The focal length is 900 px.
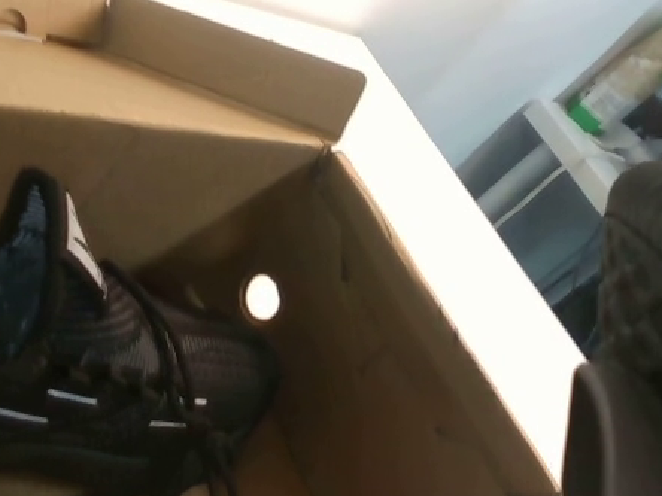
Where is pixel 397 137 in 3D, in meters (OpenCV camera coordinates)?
(0.065, -0.108, 0.878)

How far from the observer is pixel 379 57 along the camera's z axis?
1.026 meters

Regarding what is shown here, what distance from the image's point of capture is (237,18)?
0.810m

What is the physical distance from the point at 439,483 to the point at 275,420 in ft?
0.344

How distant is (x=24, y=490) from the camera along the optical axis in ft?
1.216

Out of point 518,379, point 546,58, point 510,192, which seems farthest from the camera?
point 510,192

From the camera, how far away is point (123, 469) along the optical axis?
1.248ft

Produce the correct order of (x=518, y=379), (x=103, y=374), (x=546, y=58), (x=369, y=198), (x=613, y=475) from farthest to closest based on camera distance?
1. (x=546, y=58)
2. (x=518, y=379)
3. (x=369, y=198)
4. (x=103, y=374)
5. (x=613, y=475)

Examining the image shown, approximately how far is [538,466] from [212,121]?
216 mm

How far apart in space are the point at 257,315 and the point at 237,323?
0.154 ft

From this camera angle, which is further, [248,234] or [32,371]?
[248,234]

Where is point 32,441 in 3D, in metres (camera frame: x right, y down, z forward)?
(-0.108, 0.070, 0.332)

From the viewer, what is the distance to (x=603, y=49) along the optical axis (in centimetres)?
132.3

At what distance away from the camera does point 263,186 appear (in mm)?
464

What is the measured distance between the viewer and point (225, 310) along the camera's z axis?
1.676 ft

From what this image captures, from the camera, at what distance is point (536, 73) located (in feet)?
4.183

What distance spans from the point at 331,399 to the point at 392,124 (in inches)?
18.37

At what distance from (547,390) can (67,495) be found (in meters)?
0.465

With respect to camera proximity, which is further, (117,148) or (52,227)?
(117,148)

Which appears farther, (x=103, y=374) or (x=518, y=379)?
(x=518, y=379)

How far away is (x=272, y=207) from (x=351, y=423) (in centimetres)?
12.1

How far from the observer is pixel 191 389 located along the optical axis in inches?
15.16

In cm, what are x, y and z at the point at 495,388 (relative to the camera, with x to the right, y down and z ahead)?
(7.7, 6.5, 41.9)
